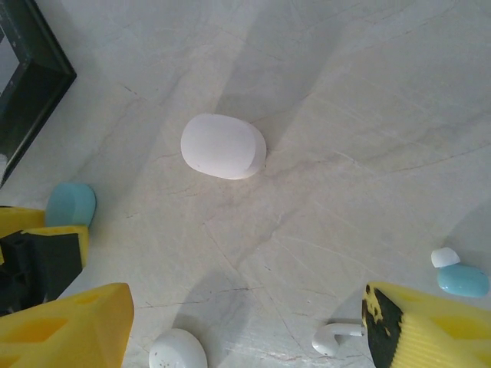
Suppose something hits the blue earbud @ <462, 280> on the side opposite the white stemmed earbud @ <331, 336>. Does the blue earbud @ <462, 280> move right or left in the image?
left
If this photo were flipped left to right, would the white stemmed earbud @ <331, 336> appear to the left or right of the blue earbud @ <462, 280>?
right
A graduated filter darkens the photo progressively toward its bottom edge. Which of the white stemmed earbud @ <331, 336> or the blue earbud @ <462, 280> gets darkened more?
the white stemmed earbud
